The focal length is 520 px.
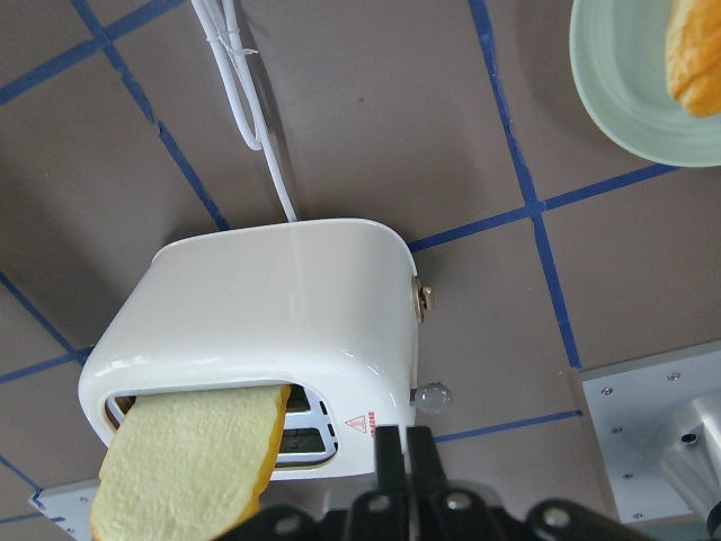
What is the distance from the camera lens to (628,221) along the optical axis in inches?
16.03

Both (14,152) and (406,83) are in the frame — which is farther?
(14,152)

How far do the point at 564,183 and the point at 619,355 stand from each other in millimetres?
194

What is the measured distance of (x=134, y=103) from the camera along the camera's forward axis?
15.25 inches

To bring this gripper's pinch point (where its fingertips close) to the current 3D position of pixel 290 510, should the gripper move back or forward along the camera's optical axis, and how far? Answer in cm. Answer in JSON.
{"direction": "back", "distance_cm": 5.2}

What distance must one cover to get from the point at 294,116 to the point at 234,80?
0.048 m

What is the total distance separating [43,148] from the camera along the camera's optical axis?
416 millimetres

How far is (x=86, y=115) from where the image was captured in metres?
0.396

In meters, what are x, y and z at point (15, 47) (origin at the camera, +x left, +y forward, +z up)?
(0.253, 0.370, 0.157)

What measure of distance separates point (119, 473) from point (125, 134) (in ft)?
0.814

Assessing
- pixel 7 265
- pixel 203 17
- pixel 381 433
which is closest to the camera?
pixel 381 433

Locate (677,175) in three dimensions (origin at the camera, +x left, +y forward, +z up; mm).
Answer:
(-228, 381, 68)

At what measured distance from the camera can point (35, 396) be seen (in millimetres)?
605

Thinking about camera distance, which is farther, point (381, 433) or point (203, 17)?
point (203, 17)

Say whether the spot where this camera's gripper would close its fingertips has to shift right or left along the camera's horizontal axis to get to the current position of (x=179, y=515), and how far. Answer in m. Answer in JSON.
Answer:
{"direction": "left", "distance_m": 0.113}

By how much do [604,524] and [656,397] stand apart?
464mm

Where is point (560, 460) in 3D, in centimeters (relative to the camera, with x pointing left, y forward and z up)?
(-21.7, 58.2, -21.6)

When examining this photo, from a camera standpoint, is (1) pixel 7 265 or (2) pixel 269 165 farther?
(1) pixel 7 265

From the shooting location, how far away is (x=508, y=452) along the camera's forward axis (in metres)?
0.583

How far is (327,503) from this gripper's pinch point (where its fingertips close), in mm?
571

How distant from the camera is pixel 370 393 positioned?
1.020ft

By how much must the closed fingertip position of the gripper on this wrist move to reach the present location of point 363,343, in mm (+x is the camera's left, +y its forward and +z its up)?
(13, 153, 14)

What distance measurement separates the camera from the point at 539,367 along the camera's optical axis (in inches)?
19.86

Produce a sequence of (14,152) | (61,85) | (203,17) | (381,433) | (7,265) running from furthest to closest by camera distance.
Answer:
(7,265), (14,152), (61,85), (203,17), (381,433)

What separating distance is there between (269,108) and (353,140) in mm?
65

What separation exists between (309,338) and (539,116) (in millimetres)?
222

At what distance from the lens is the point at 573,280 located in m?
0.443
